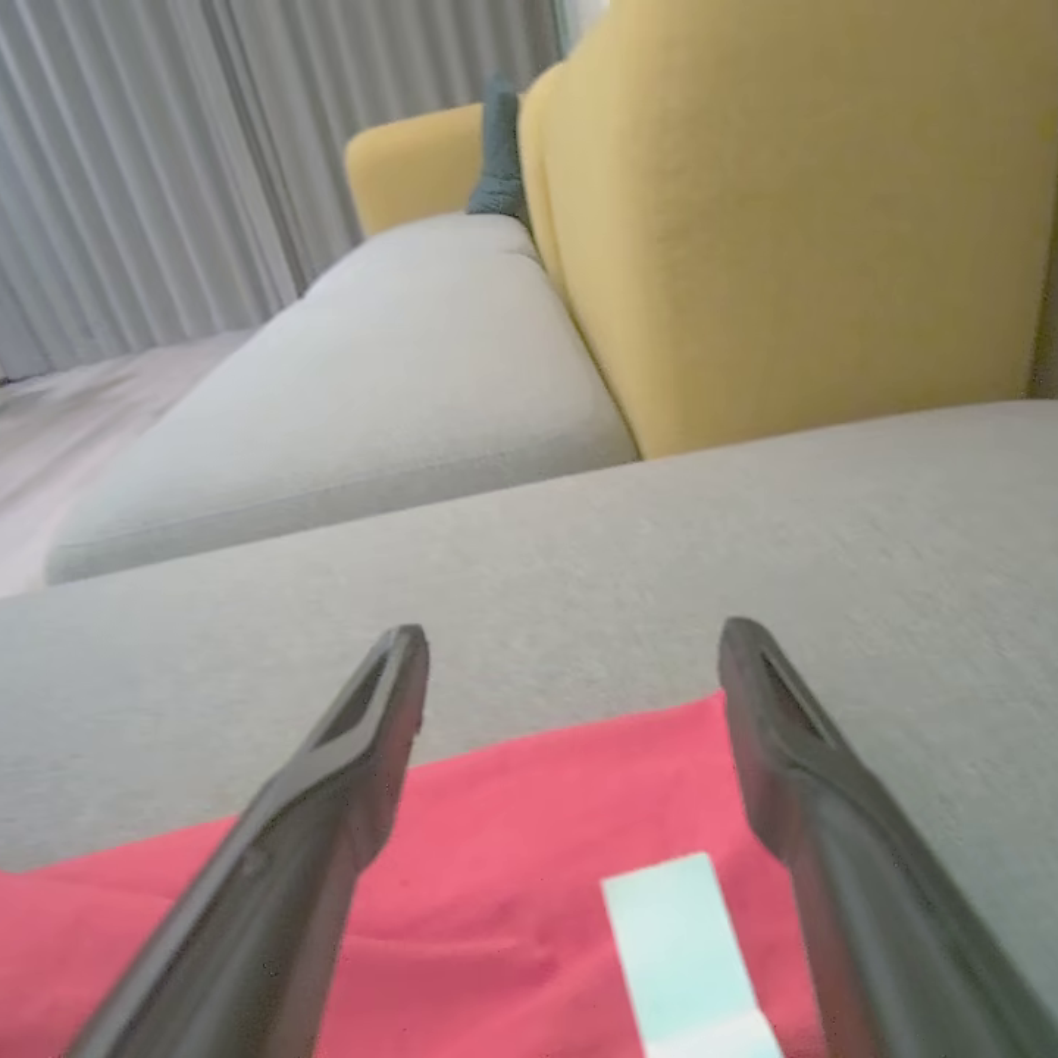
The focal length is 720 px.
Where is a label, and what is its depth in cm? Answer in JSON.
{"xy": [682, 939], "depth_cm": 15.8}
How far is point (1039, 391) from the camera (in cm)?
58.8
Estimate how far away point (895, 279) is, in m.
0.514
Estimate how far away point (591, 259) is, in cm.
78.5
